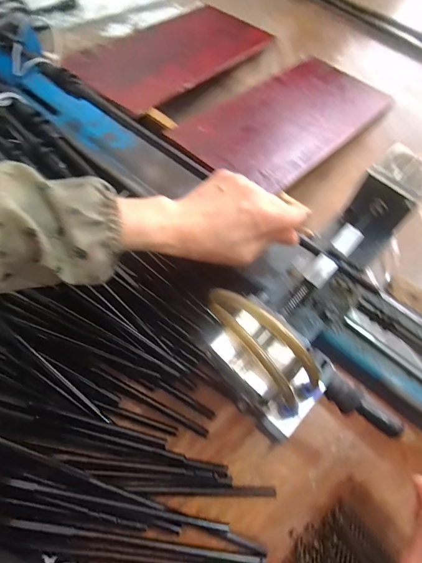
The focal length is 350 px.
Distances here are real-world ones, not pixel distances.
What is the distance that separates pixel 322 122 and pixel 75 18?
541mm

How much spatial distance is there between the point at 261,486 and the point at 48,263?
0.294 metres

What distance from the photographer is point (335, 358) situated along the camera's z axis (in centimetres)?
31.5

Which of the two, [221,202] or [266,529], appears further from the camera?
[266,529]

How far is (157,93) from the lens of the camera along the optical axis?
50.4 centimetres

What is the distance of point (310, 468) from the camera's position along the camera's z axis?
1.188ft

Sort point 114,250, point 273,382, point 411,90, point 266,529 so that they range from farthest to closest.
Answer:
point 411,90
point 266,529
point 114,250
point 273,382

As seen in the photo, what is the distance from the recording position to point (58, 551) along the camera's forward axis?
32.3 centimetres

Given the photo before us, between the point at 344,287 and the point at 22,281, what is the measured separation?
29.3 centimetres

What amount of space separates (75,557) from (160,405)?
151 millimetres

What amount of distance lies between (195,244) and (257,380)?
12.0 centimetres

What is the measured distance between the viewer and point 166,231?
28.3cm

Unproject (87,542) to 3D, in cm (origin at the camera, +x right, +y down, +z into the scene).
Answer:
(-11.6, 24.6, 33.0)

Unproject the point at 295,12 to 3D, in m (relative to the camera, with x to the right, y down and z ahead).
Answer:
(0.176, -0.556, 0.725)

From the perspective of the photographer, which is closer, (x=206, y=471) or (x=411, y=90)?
(x=206, y=471)

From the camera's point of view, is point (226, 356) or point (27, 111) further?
point (27, 111)

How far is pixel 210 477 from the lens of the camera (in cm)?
35.4

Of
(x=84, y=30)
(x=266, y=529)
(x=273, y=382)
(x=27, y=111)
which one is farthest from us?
(x=84, y=30)

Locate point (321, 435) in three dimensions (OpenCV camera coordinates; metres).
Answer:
(0.118, 0.164, 0.373)

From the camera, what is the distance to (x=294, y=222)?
30.4 centimetres

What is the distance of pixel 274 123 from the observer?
499 mm

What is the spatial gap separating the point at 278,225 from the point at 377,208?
103mm

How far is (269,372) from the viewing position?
0.247m
